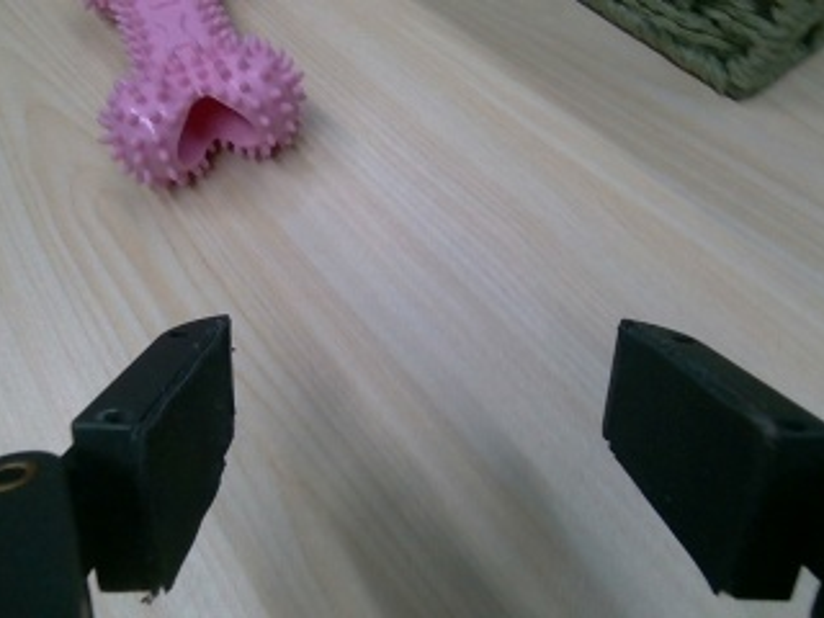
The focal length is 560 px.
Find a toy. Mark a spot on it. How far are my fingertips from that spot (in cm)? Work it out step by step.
Where the fingertips would meet: pixel (409, 341), depth ≈ 11.2 cm
Toy: pixel (194, 78), depth ≈ 15.5 cm
Ahead = object depth - fingertip depth = 15.5 - 11.2 = 4.3 cm
Right of the fingertips ≈ -5.6 cm
Down from the fingertips ≈ -7.0 cm
Straight-line distance = √(ahead² + right² + down²) = √(4.3² + (-5.6)² + (-7.0)²) = 9.9 cm
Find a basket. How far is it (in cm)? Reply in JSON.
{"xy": [748, 32], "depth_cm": 15.8}
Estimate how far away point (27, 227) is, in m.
0.17
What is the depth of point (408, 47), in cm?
19.3
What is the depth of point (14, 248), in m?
0.17
